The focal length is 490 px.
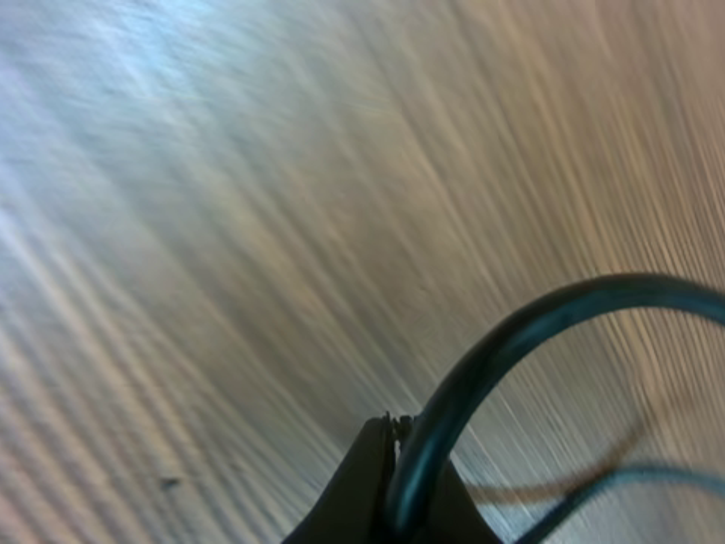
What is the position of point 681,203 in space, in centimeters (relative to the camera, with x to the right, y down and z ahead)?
(11.3, -2.4, 16.3)

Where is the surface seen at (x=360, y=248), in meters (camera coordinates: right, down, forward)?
(0.000, -0.007, 0.139)

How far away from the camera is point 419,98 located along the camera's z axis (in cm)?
13.5

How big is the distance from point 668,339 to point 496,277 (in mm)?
78

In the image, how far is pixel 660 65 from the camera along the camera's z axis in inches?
5.97

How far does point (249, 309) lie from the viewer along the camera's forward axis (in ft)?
0.442

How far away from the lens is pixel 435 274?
0.477ft

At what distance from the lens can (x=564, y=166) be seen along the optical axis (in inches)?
5.89

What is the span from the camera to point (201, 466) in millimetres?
139

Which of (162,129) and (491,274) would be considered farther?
(491,274)

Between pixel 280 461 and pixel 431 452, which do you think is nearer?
pixel 431 452

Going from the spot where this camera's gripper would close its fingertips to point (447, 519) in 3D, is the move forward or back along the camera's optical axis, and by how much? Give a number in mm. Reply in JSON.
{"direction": "back", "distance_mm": 36}

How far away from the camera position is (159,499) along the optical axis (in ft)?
0.453

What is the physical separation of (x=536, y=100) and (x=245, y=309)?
10.4 centimetres

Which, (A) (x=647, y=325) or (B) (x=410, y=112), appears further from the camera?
(A) (x=647, y=325)

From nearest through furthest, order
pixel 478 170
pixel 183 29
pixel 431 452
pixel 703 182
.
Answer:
pixel 431 452
pixel 183 29
pixel 478 170
pixel 703 182

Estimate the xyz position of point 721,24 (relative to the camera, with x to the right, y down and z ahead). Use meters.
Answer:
(0.121, -0.083, 0.154)

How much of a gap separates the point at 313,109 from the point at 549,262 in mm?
86

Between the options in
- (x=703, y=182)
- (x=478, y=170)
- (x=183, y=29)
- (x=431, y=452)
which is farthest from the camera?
(x=703, y=182)

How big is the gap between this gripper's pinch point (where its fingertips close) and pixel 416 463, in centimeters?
2.7

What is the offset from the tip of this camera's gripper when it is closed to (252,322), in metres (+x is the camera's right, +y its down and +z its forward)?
(-0.036, -0.020, 0.041)

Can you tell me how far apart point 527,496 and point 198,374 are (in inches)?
4.71

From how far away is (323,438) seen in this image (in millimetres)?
146

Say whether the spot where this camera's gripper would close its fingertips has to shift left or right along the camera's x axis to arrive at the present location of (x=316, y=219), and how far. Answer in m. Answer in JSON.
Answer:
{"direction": "left", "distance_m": 0.019}

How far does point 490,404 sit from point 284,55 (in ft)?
0.394

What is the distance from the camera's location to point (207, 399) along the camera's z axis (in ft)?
0.447

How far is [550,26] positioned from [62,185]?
13.7 centimetres
